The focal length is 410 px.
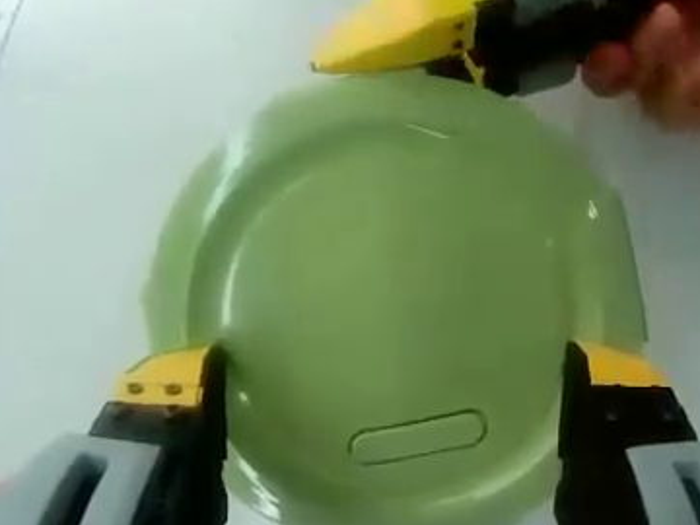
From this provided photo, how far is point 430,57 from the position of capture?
4.49 inches

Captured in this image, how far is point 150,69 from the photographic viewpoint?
8.37 inches

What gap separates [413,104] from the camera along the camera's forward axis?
0.123 metres

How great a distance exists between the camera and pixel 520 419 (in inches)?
4.89

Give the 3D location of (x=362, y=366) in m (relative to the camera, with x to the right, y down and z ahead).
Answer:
(0.004, 0.034, 0.130)

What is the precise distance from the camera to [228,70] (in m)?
0.208

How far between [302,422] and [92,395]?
16.9 centimetres

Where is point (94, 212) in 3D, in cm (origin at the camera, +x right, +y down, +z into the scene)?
(-15.5, -2.2, 21.3)

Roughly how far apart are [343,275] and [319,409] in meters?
0.046

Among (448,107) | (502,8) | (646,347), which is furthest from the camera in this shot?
(646,347)

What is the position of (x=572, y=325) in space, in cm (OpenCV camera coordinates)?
(7.4, 2.4, 12.3)

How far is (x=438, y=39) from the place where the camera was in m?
0.106

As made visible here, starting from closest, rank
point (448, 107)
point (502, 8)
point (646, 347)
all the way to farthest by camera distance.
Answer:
point (502, 8) → point (448, 107) → point (646, 347)

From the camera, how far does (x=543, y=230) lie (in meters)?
0.124

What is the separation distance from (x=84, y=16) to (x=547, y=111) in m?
0.329

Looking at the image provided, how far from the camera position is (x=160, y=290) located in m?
0.135

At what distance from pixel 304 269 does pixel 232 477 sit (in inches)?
3.21

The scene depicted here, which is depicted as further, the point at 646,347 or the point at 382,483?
the point at 646,347

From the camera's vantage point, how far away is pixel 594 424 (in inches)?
2.88

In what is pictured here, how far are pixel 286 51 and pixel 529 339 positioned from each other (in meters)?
0.189

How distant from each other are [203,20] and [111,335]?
0.197 meters

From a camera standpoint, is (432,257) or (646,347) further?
(646,347)
